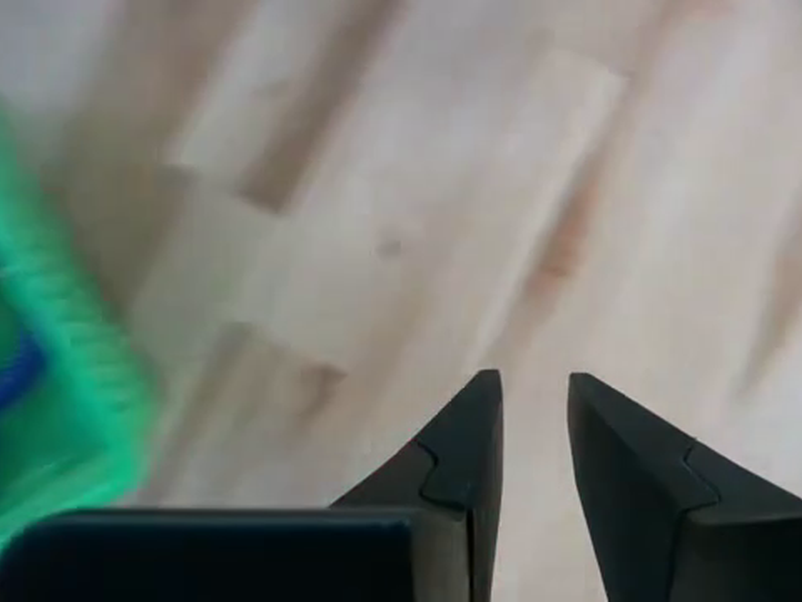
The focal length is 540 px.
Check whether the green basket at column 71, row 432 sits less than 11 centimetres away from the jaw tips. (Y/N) N
